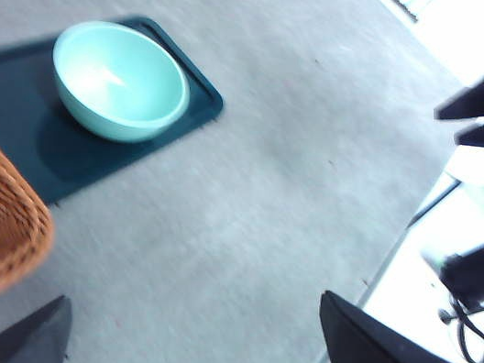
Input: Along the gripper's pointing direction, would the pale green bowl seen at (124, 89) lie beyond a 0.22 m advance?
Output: yes
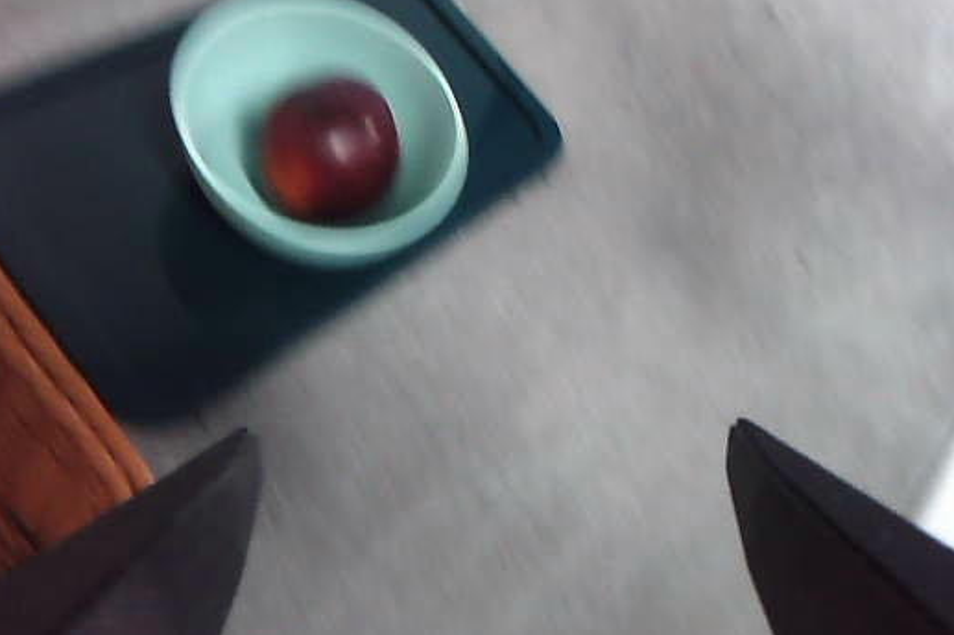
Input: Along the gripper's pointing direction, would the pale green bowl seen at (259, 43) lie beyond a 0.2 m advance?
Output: yes
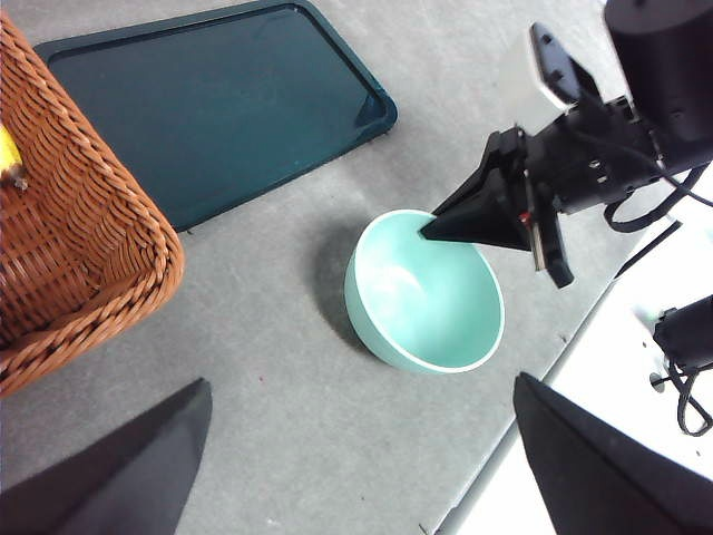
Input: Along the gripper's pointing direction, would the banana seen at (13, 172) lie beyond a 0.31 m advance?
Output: no
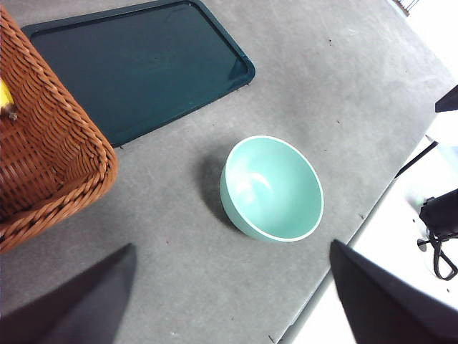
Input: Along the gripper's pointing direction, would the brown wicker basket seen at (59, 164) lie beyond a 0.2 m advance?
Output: no
